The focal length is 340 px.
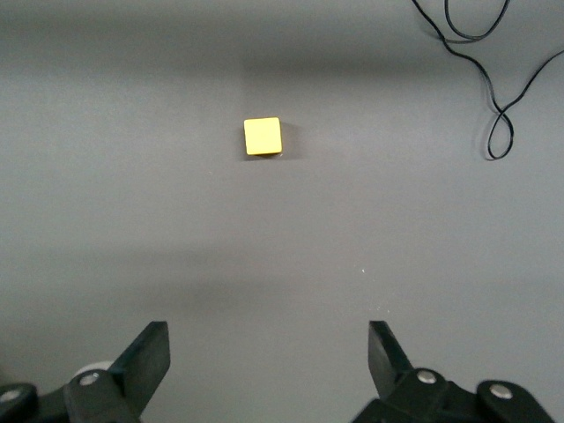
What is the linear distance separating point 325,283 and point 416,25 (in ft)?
1.408

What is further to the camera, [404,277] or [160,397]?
[160,397]

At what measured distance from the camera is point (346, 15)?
1.680 feet

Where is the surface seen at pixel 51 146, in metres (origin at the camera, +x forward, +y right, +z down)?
(0.548, -0.378, -0.107)

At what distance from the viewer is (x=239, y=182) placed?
1.813 ft

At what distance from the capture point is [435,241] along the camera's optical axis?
563 millimetres

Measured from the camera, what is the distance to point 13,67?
0.530m

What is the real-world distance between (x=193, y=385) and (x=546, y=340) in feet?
2.056

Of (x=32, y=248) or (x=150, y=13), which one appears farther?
(x=32, y=248)

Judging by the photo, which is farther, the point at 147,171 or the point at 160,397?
the point at 160,397

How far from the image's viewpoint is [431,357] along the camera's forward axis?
595 mm

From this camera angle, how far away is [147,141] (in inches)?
21.44

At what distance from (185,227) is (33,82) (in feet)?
1.081

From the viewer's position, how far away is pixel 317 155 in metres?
0.544

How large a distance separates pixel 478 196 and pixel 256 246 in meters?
0.373

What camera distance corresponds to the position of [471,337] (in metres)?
0.589

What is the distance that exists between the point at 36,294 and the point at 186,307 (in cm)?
26.3

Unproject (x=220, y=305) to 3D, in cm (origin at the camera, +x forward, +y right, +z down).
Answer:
(58.5, -10.9, 15.9)

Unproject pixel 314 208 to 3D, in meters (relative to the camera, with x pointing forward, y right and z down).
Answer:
(0.557, 0.049, -0.007)

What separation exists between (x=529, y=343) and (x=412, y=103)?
46.1cm

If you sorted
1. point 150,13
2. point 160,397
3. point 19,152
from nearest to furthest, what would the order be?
point 150,13, point 19,152, point 160,397

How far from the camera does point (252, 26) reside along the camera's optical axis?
0.516 metres

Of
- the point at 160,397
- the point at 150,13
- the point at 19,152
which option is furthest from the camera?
the point at 160,397
